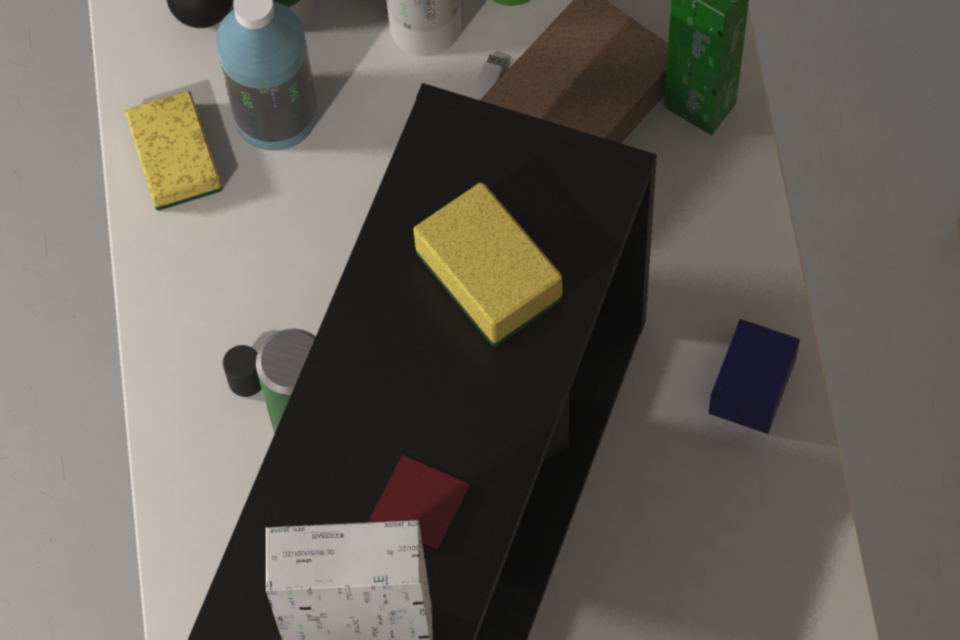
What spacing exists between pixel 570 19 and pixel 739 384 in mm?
349

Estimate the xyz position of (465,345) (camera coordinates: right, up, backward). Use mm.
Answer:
(-10, -17, -1784)

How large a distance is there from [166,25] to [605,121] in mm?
387

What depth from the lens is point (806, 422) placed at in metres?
2.058

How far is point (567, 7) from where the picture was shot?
2170 millimetres

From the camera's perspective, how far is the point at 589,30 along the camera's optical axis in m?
2.160

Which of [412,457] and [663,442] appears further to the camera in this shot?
[663,442]

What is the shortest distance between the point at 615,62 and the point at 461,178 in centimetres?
35.3

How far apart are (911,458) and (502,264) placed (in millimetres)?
1234

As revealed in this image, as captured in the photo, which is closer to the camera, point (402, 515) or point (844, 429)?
point (402, 515)

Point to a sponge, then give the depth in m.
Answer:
(488, 264), 1.765 m

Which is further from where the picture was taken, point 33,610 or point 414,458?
point 33,610

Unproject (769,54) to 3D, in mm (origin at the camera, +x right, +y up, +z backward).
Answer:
(340, 312, -3107)

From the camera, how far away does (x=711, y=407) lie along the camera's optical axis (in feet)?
6.721

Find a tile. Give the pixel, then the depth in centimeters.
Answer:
(421,500), 173.6 centimeters

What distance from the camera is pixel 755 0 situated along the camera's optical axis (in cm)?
313.7

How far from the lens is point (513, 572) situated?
2002mm

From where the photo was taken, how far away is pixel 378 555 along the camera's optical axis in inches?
61.05

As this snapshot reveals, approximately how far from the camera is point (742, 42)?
2080 millimetres
